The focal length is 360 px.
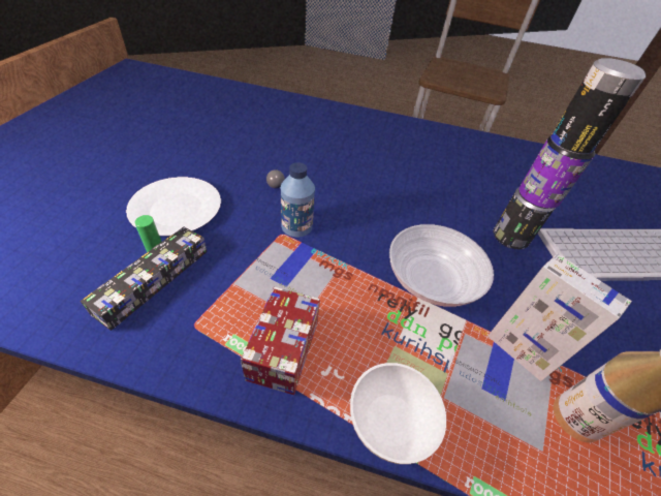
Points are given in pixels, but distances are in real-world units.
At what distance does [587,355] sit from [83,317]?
787 mm

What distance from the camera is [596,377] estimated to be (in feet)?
1.447

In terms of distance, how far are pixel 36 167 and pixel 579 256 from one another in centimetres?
113.5

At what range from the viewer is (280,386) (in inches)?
19.08

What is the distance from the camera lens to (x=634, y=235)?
764mm

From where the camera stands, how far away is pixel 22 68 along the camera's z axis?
34.97 inches

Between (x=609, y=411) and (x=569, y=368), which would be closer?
(x=609, y=411)

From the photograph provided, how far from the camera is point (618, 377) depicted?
40.7cm

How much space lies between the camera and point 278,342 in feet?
1.550

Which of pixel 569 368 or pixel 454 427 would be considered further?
pixel 569 368

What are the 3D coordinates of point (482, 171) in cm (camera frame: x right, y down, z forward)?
(38.4, -19.4, 91.2)

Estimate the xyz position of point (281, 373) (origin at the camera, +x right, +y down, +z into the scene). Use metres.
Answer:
(-0.061, 0.157, 0.452)

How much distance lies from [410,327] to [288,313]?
20.7 cm

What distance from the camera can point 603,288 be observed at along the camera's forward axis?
1.433 feet

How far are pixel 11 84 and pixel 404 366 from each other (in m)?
1.102

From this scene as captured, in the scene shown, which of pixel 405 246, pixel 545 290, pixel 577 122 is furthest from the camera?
pixel 405 246

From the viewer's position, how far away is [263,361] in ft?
1.488
